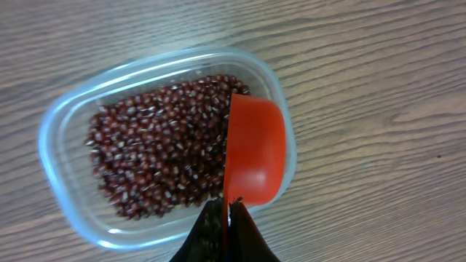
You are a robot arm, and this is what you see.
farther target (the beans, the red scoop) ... beans
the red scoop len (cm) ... 5.8
